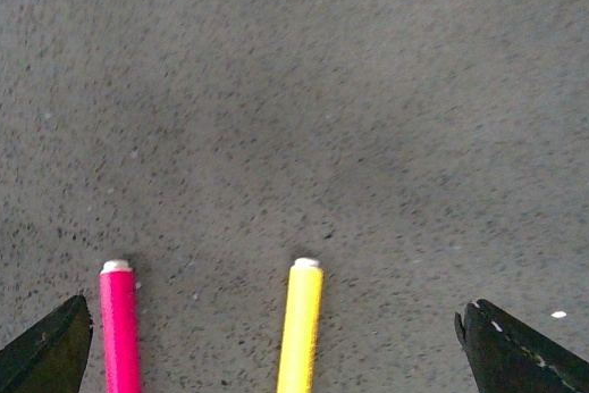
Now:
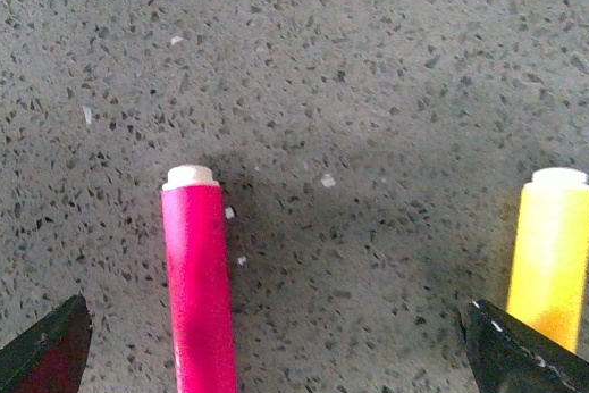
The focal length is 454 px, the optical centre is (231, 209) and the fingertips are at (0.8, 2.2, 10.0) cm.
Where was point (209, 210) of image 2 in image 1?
[125, 285]
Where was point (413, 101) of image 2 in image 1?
[237, 223]
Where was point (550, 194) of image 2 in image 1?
[301, 272]
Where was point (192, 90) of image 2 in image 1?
[119, 218]
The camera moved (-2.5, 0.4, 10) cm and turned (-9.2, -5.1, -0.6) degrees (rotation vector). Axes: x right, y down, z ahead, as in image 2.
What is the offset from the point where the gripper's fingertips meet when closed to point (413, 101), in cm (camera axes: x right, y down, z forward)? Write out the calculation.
Match in image 1: (237, 223)
Lens distortion: small
Without the rotation = (237, 223) rotated by (9.2, 5.1, 0.6) degrees = (278, 150)
Shift in x = 278 - 413 = -135 px
Pixels from centre = 278 - 231 = 47 px
Depth = (focal length × move right - pixels from centre × move ahead) / shift = (454 × (-2.5) - 47 × 10) / (-135) = (-1135 - 470) / (-135) = -1605 / (-135) = 11.9 cm
Right of the camera = (x - centre x) × depth / focal length = (413 - 231) × 11.9 / 454 = 4.8 cm
Down from the camera = (y - centre y) × depth / focal length = (101 - 209) × 11.9 / 454 = -2.8 cm
Offset = (right, down, depth) - fingertips = (4.8, -2.8, 11.9) - (0.8, 2.2, 10.0) = (4.0, -5.0, 1.9) cm
Would closing now pinch that exact spot? no
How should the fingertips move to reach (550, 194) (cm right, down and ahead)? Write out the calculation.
Match in image 1: (301, 272)
Lens distortion: small
Without the rotation = (301, 272) rotated by (9.2, 5.1, 0.6) degrees = (342, 200)
Shift in x = 342 - 550 = -208 px
Pixels from centre = 342 - 231 = 111 px
Depth = (focal length × move right - pixels from centre × move ahead) / shift = (454 × (-2.5) - 111 × 10) / (-208) = (-1135 - 1110) / (-208) = -2245 / (-208) = 10.8 cm
Right of the camera = (x - centre x) × depth / focal length = (550 - 231) × 10.8 / 454 = 7.6 cm
Down from the camera = (y - centre y) × depth / focal length = (194 - 209) × 10.8 / 454 = -0.4 cm
Offset = (right, down, depth) - fingertips = (7.6, -0.4, 10.8) - (0.8, 2.2, 10.0) = (6.8, -2.6, 0.8) cm
Would closing now pinch that exact spot? no
